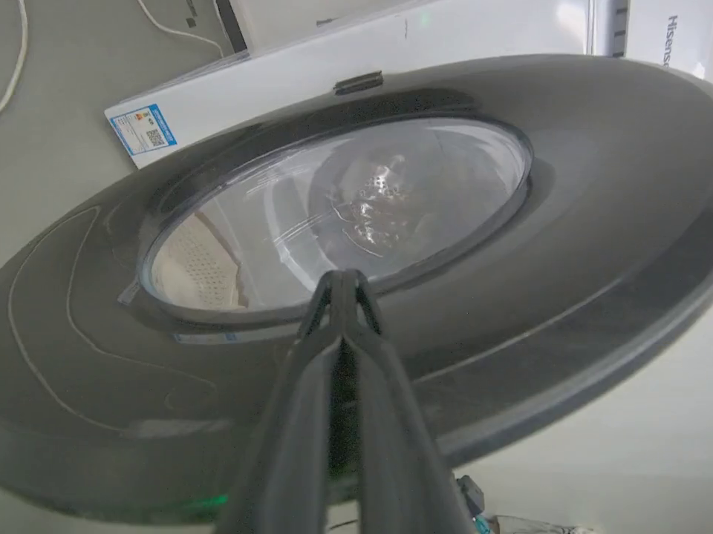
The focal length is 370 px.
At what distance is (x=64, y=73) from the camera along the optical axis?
0.534m

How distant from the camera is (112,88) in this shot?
0.609 meters

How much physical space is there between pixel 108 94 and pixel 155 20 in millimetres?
225

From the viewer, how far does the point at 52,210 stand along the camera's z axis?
1.705ft

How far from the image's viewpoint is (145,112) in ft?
1.924

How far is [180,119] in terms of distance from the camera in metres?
0.575

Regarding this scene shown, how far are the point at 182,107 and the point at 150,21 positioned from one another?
0.296 metres

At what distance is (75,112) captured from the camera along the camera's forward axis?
0.549m

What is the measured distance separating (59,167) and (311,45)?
0.424 m

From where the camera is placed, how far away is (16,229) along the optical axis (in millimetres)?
476

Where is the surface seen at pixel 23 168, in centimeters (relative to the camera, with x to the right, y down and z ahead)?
(-47.3, -14.0, 48.3)

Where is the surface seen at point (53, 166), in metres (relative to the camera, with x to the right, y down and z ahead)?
(-0.460, -0.152, 0.521)

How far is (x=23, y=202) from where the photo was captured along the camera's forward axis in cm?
48.4

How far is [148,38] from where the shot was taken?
0.682 meters

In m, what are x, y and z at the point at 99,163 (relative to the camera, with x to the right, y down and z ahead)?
(-0.434, -0.175, 0.587)
